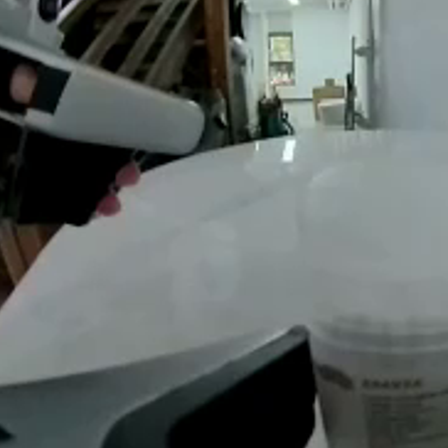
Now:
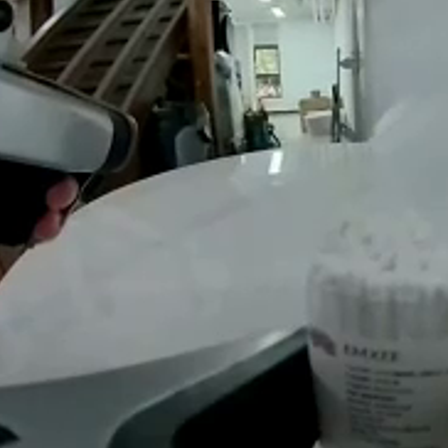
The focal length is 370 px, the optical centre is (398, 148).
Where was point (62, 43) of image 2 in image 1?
[82, 28]
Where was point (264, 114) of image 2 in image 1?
[278, 101]
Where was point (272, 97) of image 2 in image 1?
[285, 84]
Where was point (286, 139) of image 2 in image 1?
[300, 126]
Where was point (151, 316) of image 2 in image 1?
[174, 296]
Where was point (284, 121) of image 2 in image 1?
[297, 109]
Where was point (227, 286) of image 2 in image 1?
[250, 268]
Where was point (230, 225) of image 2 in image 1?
[250, 208]
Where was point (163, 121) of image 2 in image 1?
hidden
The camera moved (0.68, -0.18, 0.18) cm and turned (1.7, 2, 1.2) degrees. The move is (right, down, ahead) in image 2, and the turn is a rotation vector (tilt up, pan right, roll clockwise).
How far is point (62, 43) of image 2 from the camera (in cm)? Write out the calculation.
Same point in image 1: (82, 28)
Lens distortion: too large to triangulate
Estimated depth ≈ 107.3 cm
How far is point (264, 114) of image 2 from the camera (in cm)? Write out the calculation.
Same point in image 1: (278, 101)
Lens distortion: small
With the camera's turn undone = (278, 101) rotated by (-1.7, -2, -1.2) degrees = (263, 114)
Disparity in x = 263 − 264 = -1 px, too small to triangulate
Estimated depth ≈ 354.3 cm
